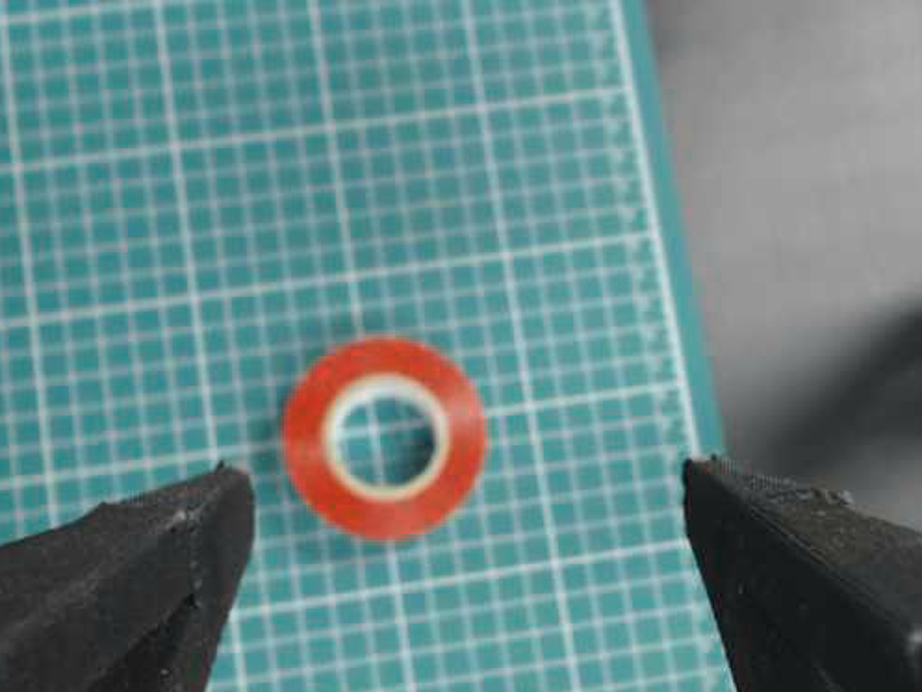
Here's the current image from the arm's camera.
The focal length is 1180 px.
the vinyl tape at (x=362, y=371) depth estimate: 13.7 inches
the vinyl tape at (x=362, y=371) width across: 2.3 inches
